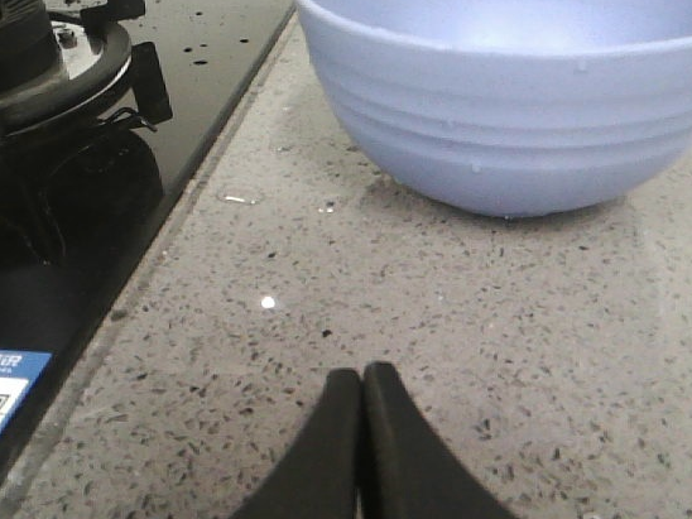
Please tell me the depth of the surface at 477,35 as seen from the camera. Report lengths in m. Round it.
The depth is 0.27m.
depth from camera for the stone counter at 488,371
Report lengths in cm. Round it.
Roughly 16cm.
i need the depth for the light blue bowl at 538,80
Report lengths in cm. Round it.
The depth is 15cm.
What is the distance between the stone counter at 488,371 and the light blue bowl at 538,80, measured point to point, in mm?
About 76mm.
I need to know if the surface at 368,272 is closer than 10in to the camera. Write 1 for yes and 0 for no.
1
